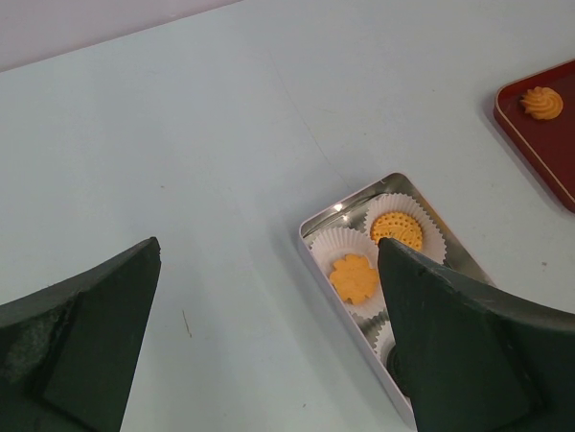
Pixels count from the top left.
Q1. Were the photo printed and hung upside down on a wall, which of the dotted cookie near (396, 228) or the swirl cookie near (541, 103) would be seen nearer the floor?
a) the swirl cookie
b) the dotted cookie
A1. a

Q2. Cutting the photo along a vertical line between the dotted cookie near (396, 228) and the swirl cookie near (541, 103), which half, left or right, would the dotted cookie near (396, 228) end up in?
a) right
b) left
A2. b

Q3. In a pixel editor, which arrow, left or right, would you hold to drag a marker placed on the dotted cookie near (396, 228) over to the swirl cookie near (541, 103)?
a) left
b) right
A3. b

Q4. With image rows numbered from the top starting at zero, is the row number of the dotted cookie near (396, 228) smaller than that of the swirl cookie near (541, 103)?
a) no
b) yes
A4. a

